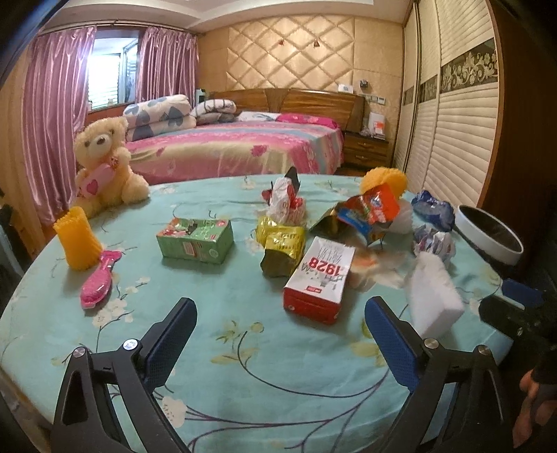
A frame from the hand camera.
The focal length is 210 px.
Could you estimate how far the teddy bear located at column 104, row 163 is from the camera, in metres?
It's about 0.306 metres away.

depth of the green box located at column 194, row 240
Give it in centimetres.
About 21.1 centimetres.

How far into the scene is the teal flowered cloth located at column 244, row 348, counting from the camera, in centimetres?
15.7 centimetres, roughly.

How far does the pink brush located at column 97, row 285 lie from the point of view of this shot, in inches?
It's roughly 7.0 inches from the lens.

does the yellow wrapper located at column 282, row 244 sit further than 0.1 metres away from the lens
Yes.

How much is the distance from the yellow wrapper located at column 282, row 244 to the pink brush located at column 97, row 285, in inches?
About 8.4 inches, straight-line.

